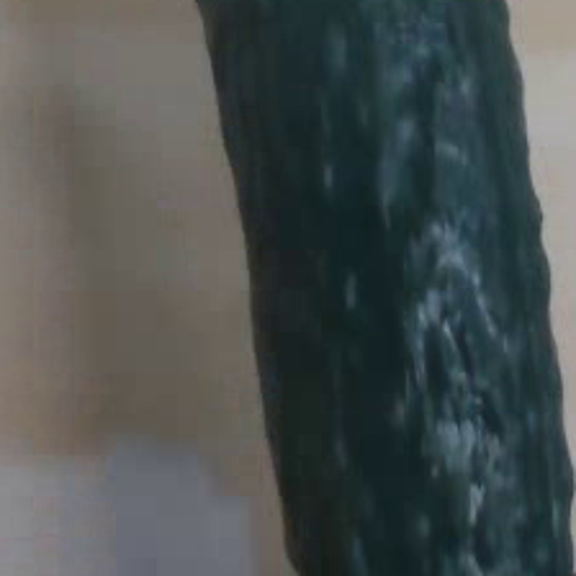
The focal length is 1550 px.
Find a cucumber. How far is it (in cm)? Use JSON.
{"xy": [389, 312], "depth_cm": 16.3}
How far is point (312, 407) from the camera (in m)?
0.168
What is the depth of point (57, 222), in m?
0.252
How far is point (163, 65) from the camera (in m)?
0.257
